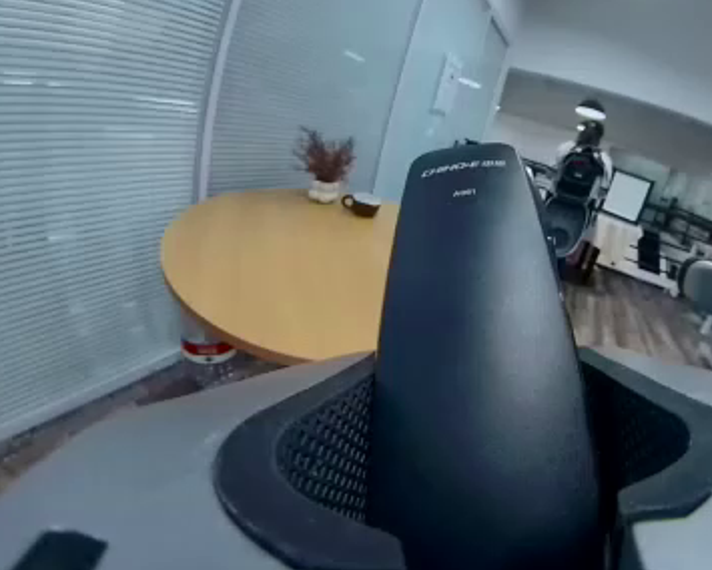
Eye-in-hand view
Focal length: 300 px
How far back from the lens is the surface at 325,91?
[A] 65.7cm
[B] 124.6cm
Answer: [B]
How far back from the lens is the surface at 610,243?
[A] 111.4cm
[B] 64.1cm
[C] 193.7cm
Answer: [C]
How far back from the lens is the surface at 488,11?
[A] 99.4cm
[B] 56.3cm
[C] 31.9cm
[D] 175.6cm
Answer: [D]
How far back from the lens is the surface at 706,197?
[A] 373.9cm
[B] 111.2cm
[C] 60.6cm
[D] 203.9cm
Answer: [D]
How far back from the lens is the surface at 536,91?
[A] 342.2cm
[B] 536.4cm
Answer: [A]
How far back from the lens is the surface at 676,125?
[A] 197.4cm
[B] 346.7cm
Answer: [A]
